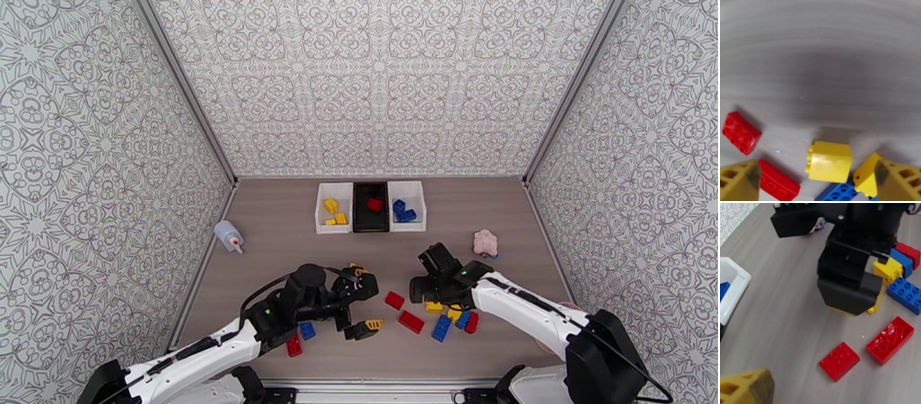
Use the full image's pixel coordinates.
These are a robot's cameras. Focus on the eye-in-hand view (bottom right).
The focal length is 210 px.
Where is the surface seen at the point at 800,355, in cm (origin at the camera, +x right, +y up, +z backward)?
(-3.3, -7.9, -30.6)

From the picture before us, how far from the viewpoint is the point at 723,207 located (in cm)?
59.3

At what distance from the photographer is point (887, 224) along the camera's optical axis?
16.8cm

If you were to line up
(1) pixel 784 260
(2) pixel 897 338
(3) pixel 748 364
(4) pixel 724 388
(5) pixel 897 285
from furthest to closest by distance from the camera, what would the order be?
(1) pixel 784 260, (3) pixel 748 364, (5) pixel 897 285, (2) pixel 897 338, (4) pixel 724 388

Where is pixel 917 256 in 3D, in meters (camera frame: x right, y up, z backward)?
(0.161, 0.079, -0.307)

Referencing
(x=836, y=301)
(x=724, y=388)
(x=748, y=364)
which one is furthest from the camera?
(x=748, y=364)

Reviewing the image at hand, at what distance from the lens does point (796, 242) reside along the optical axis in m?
0.470

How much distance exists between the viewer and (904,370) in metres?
0.246

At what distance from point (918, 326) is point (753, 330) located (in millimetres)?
281

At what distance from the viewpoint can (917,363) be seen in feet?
0.805

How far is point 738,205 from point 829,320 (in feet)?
1.980

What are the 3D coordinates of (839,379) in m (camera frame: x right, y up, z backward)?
(0.023, -0.104, -0.266)

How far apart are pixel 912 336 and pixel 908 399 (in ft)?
0.306

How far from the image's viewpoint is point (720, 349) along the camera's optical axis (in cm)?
35.8

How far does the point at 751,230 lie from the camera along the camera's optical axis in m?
0.584

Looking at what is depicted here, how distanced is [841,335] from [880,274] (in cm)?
11.7

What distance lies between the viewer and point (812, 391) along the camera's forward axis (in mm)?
269

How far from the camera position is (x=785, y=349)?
31.9 centimetres

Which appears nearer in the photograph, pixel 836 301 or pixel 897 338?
pixel 836 301

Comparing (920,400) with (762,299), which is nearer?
(920,400)

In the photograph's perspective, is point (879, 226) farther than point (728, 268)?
No

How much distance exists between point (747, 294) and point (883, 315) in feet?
0.930

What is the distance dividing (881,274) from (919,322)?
0.100 m
